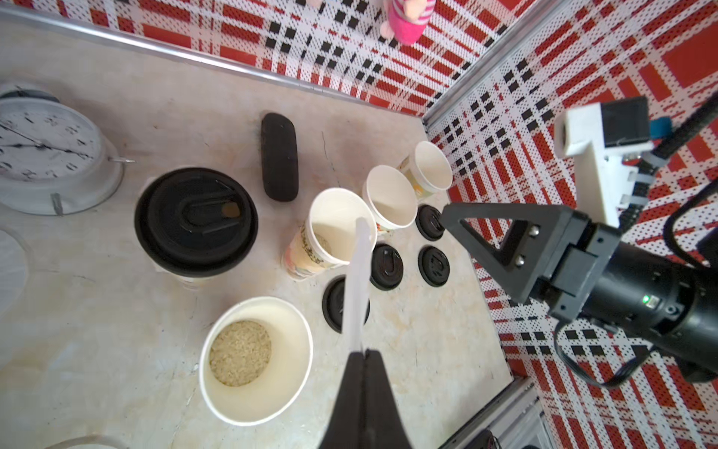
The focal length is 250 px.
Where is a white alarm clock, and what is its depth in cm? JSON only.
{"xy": [71, 170], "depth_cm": 27.8}
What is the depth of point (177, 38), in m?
0.459
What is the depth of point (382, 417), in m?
0.064
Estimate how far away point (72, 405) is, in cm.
25.1
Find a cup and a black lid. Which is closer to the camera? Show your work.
Cup: pixel (320, 248), depth ≈ 26.7 cm
Black lid: pixel (195, 212), depth ≈ 20.4 cm
Depths: 20.4 < 26.7
Answer: black lid
